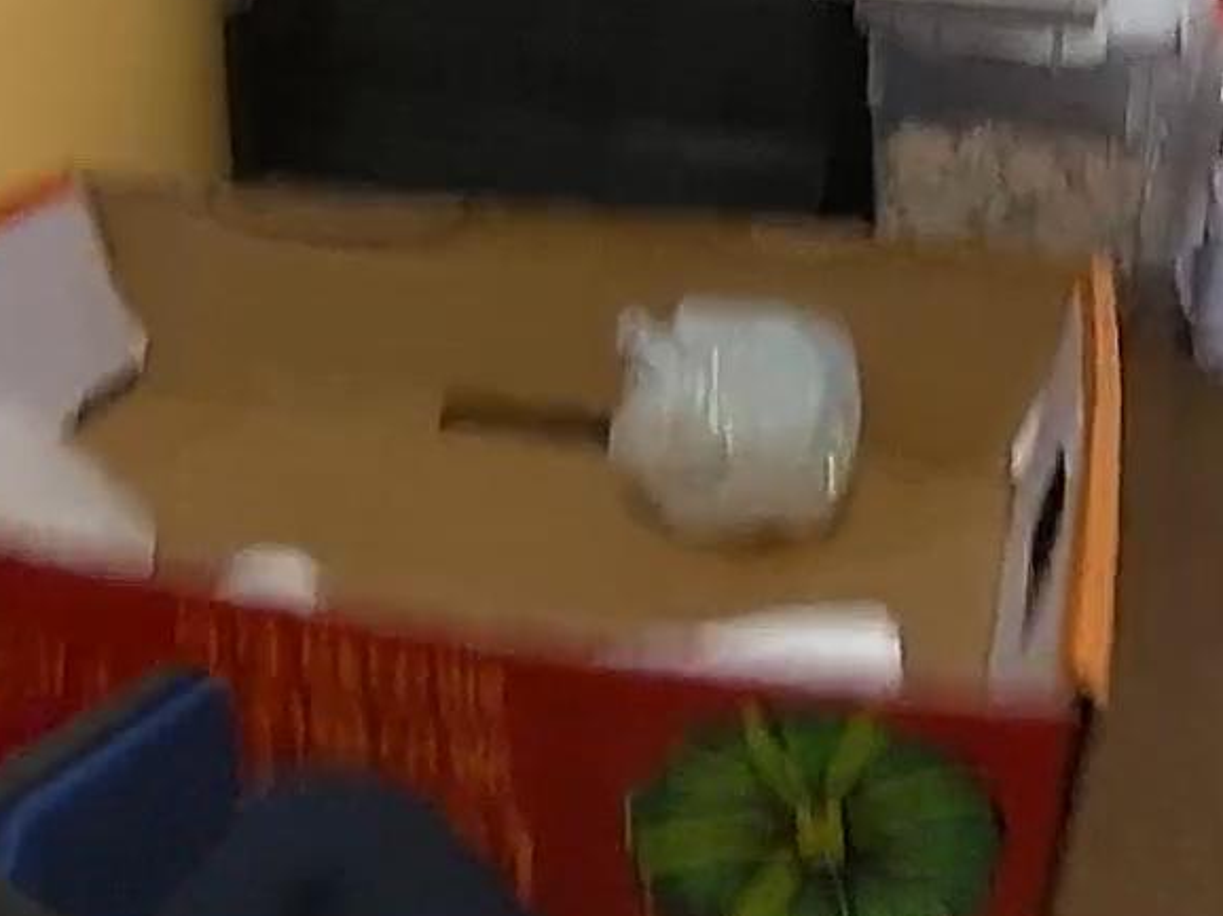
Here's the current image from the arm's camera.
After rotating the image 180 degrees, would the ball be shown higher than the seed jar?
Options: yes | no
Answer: yes
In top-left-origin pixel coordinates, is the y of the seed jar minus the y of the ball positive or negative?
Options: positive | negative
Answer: negative
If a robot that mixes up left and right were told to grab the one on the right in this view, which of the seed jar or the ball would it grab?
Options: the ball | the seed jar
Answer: the ball
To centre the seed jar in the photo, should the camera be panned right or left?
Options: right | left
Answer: right
